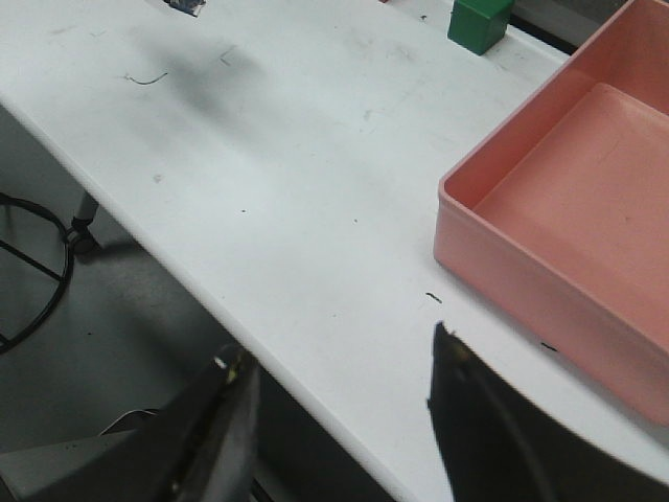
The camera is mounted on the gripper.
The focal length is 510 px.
how much further forward from the gripper tips to the pink bin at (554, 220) That'd be 35.1 cm.
In which direction and by how much should the end effector translate sideways to align with the pink bin? Approximately 19.8 cm to the right.
